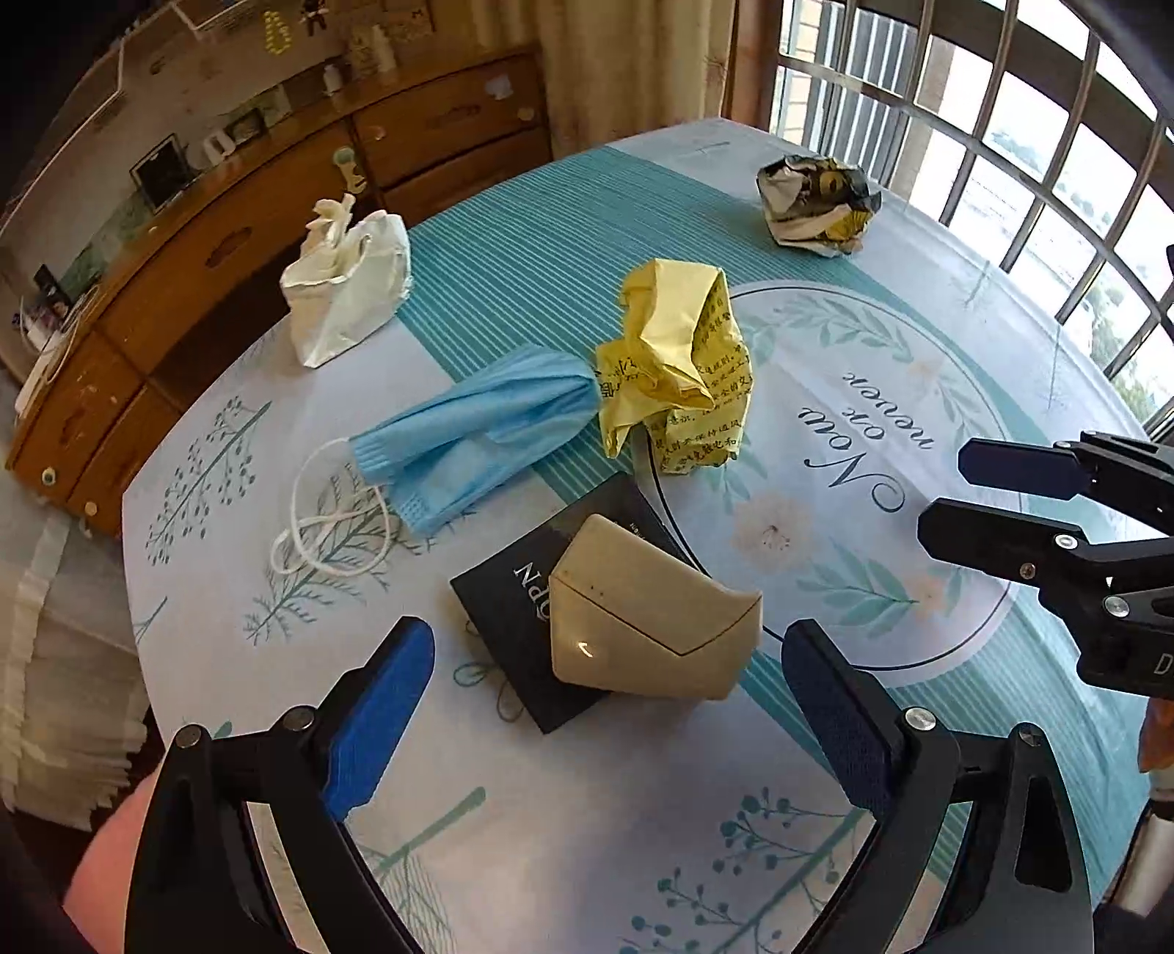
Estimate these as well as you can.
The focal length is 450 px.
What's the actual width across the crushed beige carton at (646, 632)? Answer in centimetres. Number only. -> 4.1
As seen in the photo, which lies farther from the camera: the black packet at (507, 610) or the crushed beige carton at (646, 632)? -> black packet
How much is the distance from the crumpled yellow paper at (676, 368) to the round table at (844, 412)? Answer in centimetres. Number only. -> 9.2
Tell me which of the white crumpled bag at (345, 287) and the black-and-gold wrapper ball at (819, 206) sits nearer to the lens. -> white crumpled bag
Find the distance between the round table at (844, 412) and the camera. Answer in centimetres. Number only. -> 17.5
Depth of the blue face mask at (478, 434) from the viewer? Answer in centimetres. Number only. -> 14.6
